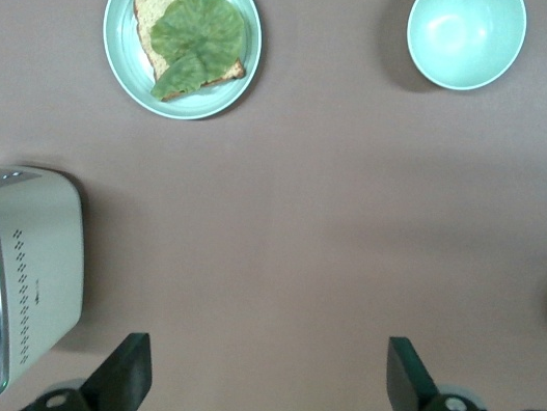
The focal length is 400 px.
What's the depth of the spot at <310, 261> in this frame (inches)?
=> 23.1
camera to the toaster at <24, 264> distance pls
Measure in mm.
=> 466
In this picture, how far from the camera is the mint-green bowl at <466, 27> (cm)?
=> 48.8
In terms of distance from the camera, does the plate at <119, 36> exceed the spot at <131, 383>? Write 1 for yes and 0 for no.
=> 1
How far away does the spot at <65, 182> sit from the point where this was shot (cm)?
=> 56.1
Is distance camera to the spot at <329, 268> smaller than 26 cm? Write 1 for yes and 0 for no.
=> 0
